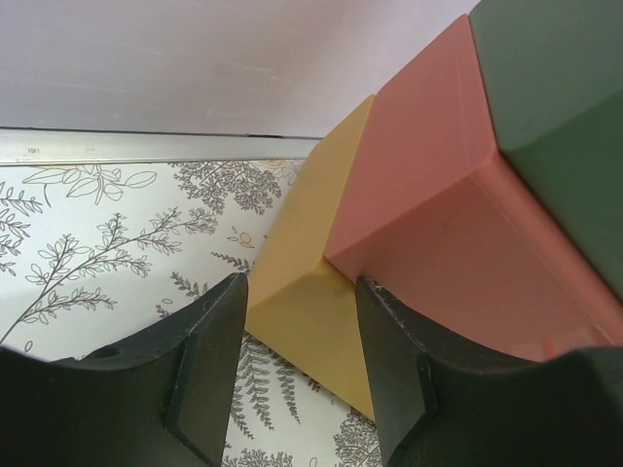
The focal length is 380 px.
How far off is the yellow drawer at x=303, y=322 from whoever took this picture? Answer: Approx. 0.176m
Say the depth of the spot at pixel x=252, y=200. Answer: Approx. 0.258m
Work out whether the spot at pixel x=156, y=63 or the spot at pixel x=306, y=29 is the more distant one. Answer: The spot at pixel x=306, y=29
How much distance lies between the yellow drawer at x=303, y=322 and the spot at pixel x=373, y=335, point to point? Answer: Approx. 0.068m
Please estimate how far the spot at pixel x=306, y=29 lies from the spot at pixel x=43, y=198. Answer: Approx. 0.182m
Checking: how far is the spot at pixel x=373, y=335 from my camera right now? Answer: Approx. 0.113m
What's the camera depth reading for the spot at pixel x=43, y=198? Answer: Approx. 0.170m
